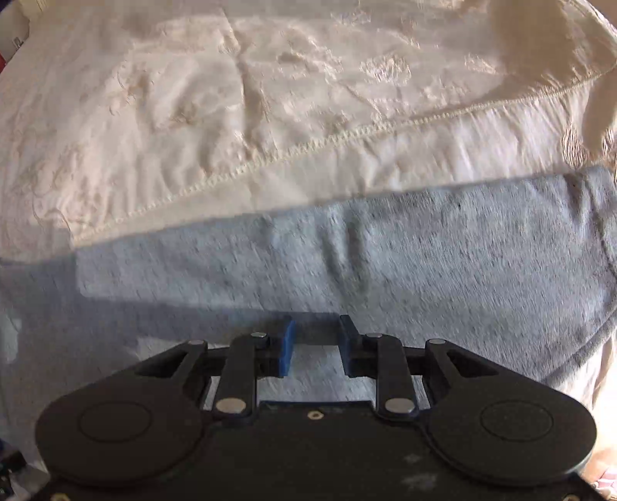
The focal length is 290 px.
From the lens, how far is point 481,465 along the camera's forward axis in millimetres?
35

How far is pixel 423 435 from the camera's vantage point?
0.158 feet

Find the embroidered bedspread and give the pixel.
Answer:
[269,96]

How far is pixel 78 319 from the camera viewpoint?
14.7 cm

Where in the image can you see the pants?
[385, 262]

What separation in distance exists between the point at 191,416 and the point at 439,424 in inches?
2.05

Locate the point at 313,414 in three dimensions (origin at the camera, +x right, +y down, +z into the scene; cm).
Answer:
(-0.1, 3.4, 5.7)

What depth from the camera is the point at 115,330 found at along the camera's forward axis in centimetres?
14.3

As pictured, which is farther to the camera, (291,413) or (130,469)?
(291,413)

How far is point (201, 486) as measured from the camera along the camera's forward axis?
0.110ft

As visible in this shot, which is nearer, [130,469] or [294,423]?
[130,469]

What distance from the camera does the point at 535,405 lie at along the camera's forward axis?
0.047 m

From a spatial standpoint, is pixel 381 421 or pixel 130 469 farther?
pixel 381 421

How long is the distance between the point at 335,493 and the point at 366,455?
1.1cm

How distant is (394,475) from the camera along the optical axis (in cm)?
3.8

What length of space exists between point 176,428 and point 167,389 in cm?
1.5

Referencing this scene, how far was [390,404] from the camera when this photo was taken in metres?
0.058

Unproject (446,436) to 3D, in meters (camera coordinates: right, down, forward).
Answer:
(0.025, 0.035, 0.045)

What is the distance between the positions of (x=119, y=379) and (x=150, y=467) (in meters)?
0.033
